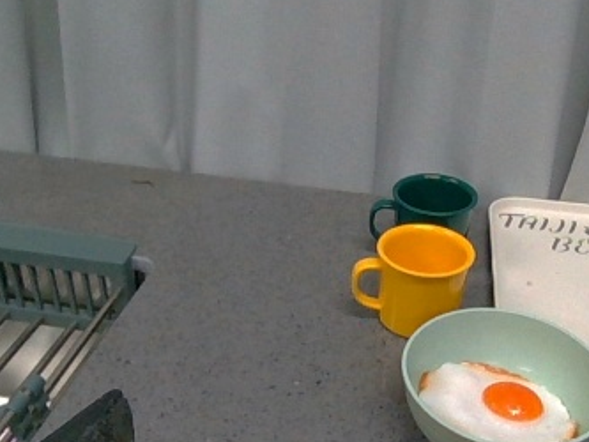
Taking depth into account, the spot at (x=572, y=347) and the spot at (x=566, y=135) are 12.4 in apart.
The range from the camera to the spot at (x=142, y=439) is 18.0 in.
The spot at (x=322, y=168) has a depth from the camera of 30.5 in.
